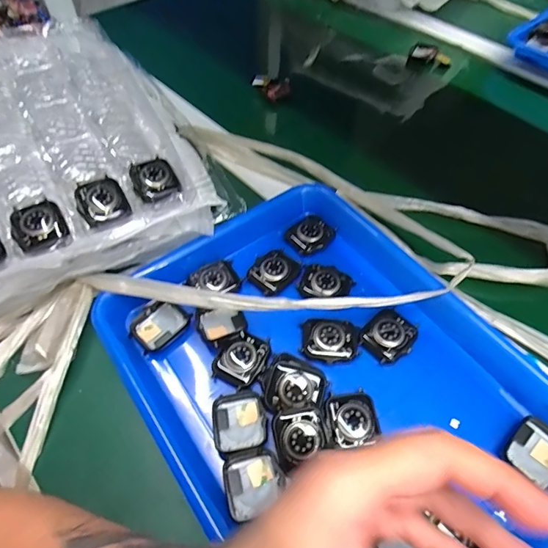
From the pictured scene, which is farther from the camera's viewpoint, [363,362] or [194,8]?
[194,8]

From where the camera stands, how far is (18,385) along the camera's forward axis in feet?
1.086

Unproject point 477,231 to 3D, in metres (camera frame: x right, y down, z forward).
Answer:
(0.209, -0.044, 0.428)

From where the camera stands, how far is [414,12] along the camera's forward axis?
65.9cm

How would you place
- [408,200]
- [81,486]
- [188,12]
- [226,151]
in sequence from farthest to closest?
[188,12], [226,151], [408,200], [81,486]

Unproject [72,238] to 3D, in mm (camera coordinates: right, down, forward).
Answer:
(-159, -28, 329)

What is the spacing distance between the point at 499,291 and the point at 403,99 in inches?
22.36

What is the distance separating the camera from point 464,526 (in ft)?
0.596

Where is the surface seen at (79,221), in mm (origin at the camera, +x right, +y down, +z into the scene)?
(-158, -42, 339)

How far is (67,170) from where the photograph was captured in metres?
0.363

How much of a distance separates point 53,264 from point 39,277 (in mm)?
17

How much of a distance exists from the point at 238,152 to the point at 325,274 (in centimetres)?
19.4

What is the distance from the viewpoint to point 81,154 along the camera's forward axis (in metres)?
0.374

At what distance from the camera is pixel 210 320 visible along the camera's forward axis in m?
0.355

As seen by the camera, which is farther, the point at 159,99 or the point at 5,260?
the point at 159,99

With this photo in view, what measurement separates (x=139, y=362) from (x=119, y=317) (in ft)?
0.138

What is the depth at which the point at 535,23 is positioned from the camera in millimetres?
578

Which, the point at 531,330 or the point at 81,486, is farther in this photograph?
the point at 531,330

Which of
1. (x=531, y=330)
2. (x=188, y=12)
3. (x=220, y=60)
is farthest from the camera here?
(x=220, y=60)

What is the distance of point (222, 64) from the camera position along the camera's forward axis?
1.106m

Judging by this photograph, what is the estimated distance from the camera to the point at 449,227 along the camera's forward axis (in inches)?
17.13

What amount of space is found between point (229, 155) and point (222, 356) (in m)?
0.247

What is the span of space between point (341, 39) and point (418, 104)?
21.2 centimetres
